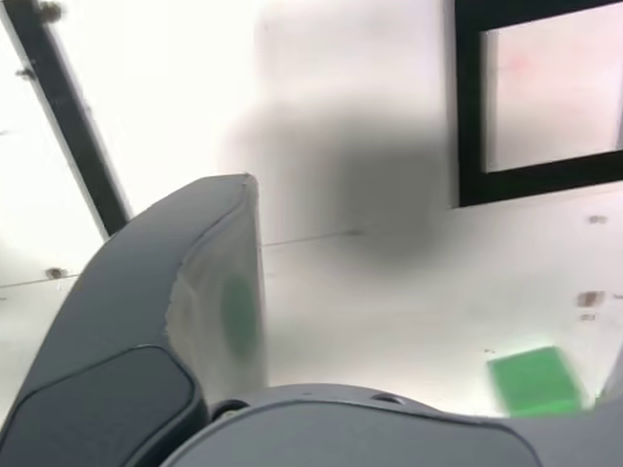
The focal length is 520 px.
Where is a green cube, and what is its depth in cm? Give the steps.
Position in the image: (532, 379)
Opposite edges: (496, 395), (575, 375)
Size in pixels = √((575 − 496)² + (395 − 375)²) = 81 px
Physical size ≈ 4.6 cm
Distance from the camera = focal length × physical size ÷ size in pixels = 520 × 4.6 ÷ 81 = 29.5 cm
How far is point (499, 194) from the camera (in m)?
0.266
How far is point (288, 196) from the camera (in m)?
0.273
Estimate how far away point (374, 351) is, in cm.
33.0
